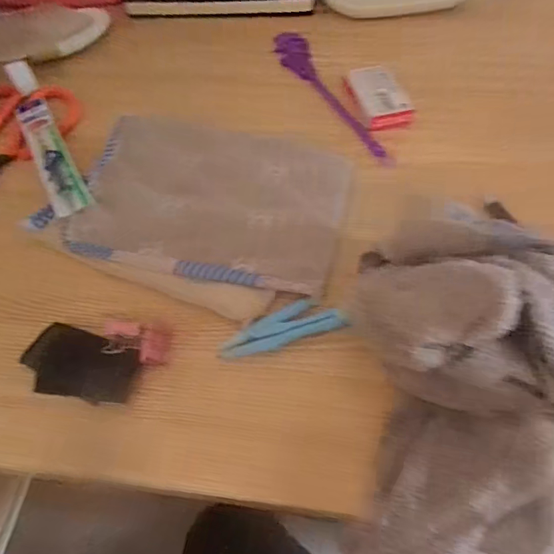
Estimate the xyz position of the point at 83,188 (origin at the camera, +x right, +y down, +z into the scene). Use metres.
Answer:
(-0.139, -0.063, 0.312)

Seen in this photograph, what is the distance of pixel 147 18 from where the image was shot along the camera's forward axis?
476 mm

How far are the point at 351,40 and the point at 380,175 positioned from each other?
0.20 metres

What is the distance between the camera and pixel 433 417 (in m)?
0.22

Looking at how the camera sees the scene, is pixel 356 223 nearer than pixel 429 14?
Yes

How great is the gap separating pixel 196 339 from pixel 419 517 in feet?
0.48

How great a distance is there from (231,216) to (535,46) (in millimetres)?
368

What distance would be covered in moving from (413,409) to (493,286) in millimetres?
84

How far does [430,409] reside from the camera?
224 millimetres

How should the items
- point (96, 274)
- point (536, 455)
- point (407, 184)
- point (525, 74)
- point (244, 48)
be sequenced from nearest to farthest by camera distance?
point (536, 455), point (96, 274), point (407, 184), point (525, 74), point (244, 48)

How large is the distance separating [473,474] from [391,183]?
20.0 cm

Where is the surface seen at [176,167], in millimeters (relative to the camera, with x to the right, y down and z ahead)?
(-75, -82, 325)

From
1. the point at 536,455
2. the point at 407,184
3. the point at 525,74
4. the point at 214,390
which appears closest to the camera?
the point at 536,455

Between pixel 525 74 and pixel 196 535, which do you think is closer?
pixel 525 74

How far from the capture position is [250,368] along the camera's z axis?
0.807ft

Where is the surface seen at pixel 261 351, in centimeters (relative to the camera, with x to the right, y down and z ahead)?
(-0.9, 4.3, 25.0)

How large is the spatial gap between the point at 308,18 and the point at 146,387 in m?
0.42

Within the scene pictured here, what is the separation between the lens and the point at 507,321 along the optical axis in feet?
0.57

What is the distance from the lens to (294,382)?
0.24 meters

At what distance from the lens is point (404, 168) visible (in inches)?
13.03

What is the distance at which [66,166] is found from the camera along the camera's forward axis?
329 mm

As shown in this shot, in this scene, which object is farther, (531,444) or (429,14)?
(429,14)

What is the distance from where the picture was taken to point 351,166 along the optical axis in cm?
32.6
